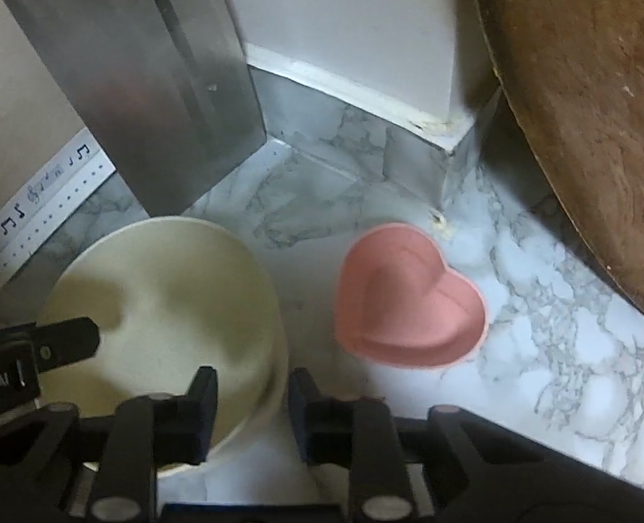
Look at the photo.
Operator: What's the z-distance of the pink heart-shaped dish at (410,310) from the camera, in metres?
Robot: 0.224 m.
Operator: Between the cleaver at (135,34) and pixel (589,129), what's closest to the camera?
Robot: Pixel (589,129).
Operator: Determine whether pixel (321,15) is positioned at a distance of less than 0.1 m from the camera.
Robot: Nope.
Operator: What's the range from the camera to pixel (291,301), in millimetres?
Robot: 240 mm.
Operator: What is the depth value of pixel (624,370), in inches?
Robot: 7.9 in.
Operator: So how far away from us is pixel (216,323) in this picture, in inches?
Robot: 7.4 in.
